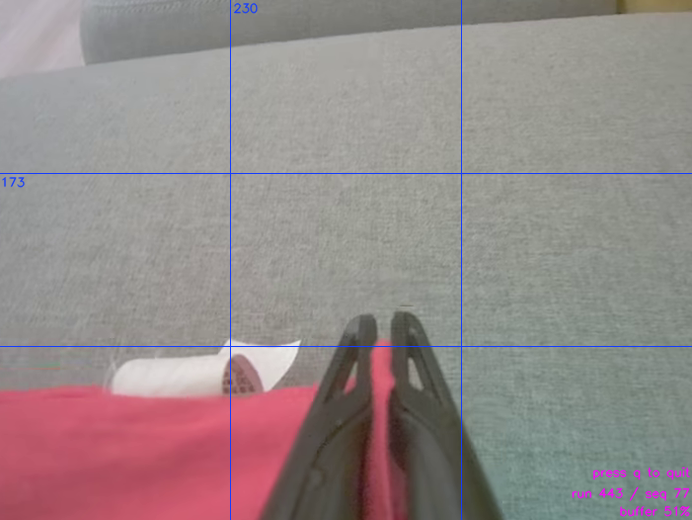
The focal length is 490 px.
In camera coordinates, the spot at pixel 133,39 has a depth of fifty-two centimetres.
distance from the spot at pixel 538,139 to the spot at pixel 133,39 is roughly forty-five centimetres
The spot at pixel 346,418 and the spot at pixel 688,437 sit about twelve centimetres from each other.
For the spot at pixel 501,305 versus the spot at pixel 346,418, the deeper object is the spot at pixel 501,305.
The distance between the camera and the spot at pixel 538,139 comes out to twenty-two centimetres.
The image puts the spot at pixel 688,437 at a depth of fourteen centimetres.
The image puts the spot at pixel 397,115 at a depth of twenty-five centimetres.
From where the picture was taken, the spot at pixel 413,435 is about seven centimetres away.
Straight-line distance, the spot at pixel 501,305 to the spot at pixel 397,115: twelve centimetres.
